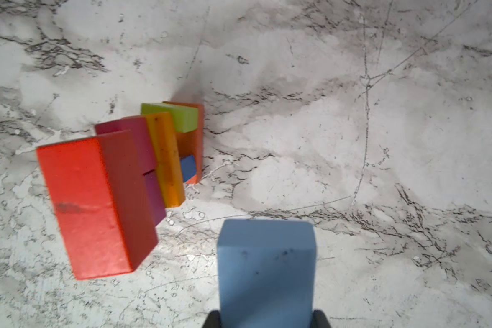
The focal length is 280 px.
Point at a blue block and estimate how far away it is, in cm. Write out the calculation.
Location: (267, 251)
Opposite edges: (220, 308), (312, 313)
Apparent size = √((312 − 220)² + (313 − 308)²) = 92 px
Physical size ≈ 2.7 cm
Distance = focal length × physical size / apparent size = 280 × 2.7 / 92 = 8.2 cm
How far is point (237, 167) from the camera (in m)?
0.24
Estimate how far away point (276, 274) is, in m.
0.08
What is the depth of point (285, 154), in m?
0.23
